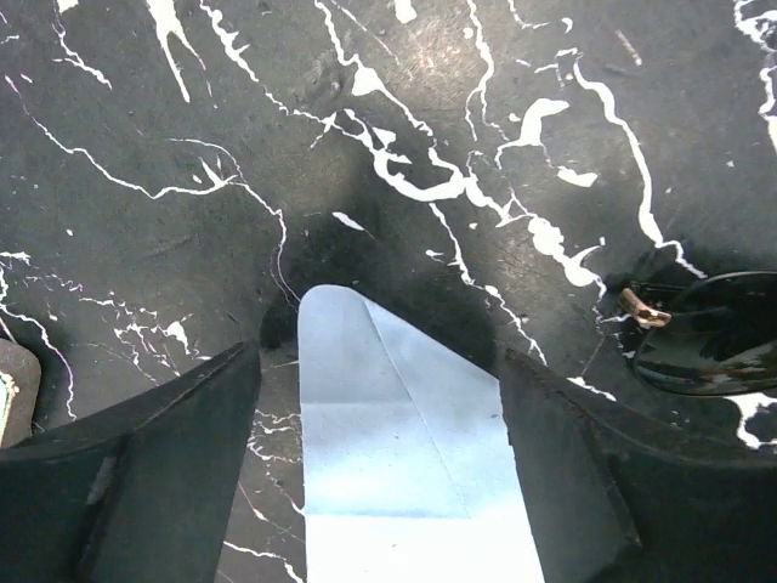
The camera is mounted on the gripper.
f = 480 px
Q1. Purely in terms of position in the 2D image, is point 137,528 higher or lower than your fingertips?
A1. Lower.

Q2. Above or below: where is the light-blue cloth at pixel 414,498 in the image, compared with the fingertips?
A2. Below.

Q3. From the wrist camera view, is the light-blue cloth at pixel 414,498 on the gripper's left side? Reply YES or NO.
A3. NO.

